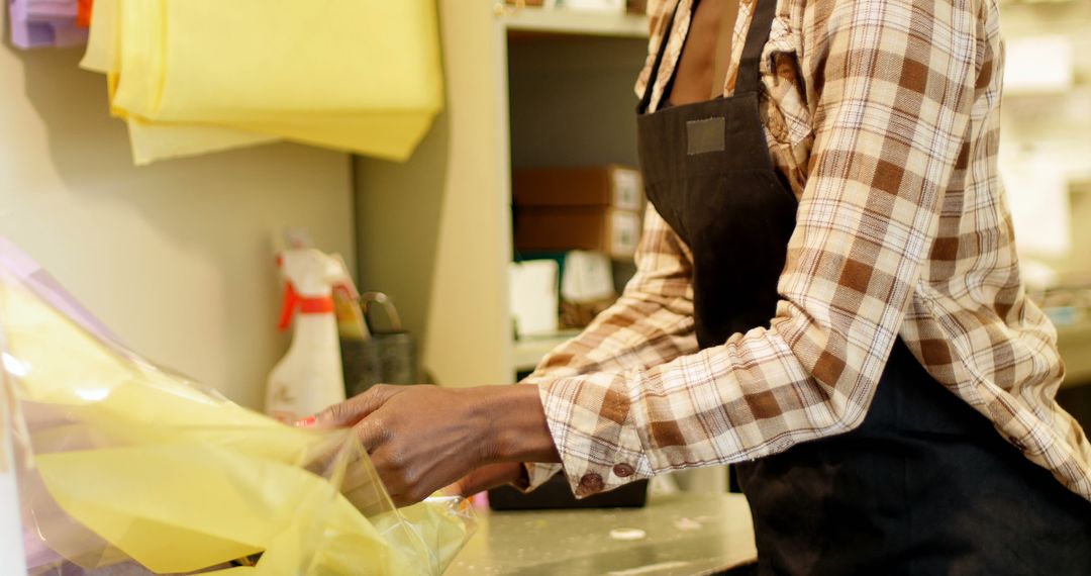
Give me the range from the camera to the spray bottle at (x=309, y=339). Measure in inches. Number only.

94.6

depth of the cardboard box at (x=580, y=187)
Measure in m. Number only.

2.772

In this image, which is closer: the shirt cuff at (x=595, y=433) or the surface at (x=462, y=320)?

shirt cuff at (x=595, y=433)

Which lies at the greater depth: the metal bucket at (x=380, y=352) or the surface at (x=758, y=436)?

metal bucket at (x=380, y=352)

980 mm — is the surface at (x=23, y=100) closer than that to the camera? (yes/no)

no

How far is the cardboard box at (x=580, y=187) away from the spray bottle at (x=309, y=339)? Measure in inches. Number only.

22.9

